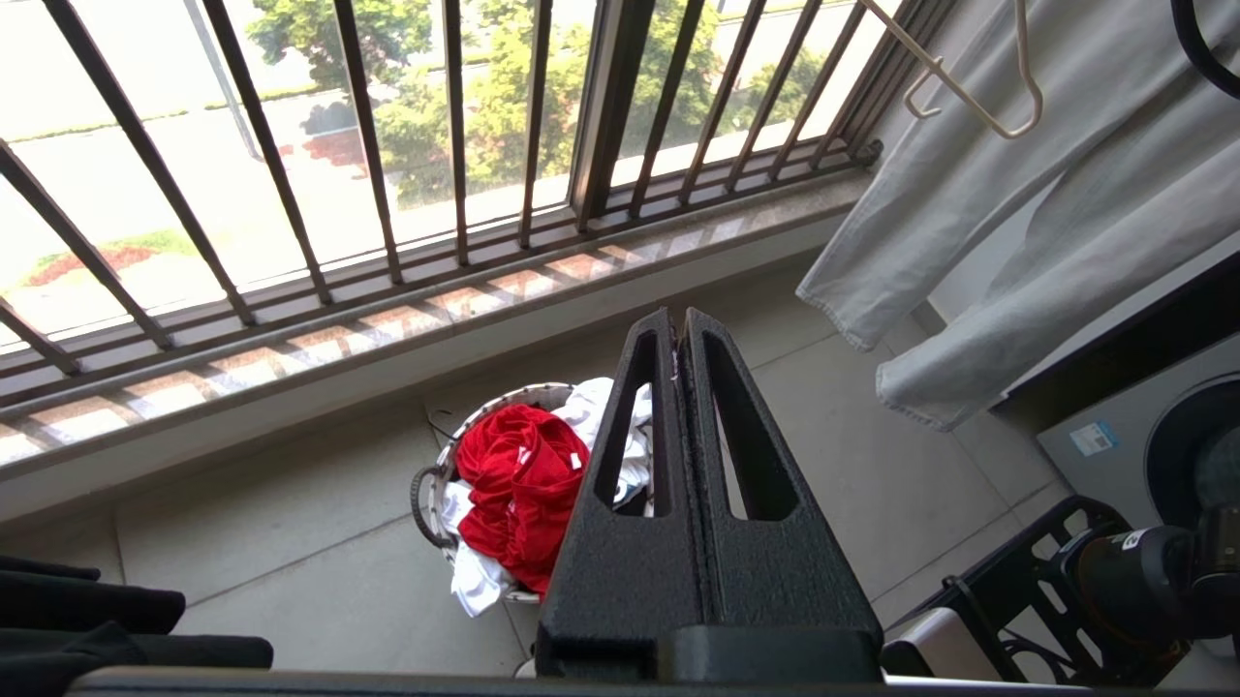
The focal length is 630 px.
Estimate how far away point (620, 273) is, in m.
1.41
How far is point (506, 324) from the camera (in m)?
1.36
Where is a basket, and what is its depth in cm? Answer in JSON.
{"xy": [544, 395], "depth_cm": 115.6}
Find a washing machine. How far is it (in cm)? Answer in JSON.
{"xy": [1143, 451], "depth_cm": 140.7}
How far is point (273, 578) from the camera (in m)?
1.23
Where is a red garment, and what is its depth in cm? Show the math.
Pixel: (523, 472)
Opposite edges: (490, 556), (537, 409)
Size in pixels = √((537 - 490)² + (556 - 409)²) = 154 px
Physical size ≈ 25.5 cm
Distance = focal length · physical size / size in pixels = 630 · 25.5 / 154 = 104.3 cm
